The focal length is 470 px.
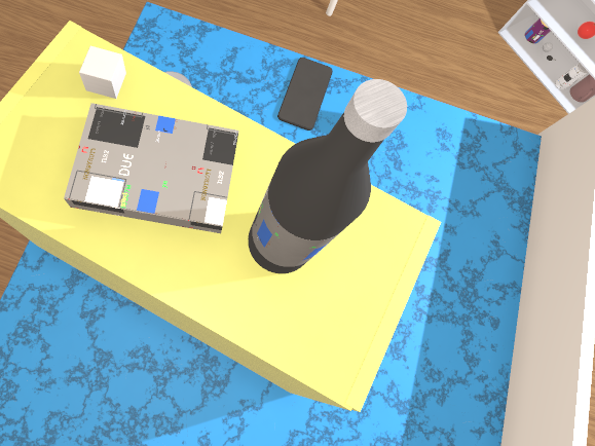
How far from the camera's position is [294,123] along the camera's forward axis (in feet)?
3.118

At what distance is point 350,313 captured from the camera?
1.756 ft

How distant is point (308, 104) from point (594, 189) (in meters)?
0.525

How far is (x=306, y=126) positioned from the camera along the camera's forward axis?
3.126ft

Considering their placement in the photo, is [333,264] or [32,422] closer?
[333,264]

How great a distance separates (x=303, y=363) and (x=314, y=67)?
0.688m

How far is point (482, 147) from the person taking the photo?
3.397 ft

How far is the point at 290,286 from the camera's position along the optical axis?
52.9 centimetres

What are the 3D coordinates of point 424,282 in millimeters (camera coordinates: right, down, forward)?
(237, 111, 918)

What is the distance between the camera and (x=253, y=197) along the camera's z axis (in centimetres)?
55.0

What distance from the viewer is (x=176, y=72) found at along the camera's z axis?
2.950ft

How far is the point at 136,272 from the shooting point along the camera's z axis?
49.5 centimetres

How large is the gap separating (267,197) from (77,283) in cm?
53.8

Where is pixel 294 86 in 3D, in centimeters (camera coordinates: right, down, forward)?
(-0.8, -28.3, 97.4)

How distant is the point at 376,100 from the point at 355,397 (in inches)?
13.96

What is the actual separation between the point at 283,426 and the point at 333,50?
164.7cm

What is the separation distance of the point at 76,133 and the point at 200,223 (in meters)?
0.192

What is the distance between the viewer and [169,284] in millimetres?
500

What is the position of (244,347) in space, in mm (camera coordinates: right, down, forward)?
(-58, 134, 498)
